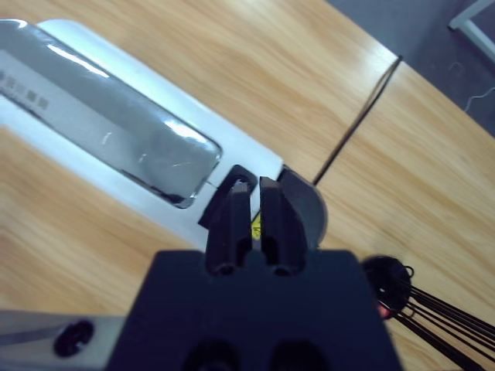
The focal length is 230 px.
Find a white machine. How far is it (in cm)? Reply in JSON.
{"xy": [80, 100], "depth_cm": 14.1}
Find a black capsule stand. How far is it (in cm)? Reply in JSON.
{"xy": [389, 277], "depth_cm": 38.6}
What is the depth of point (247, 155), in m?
0.16
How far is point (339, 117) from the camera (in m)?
0.39
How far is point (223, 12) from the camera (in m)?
0.37
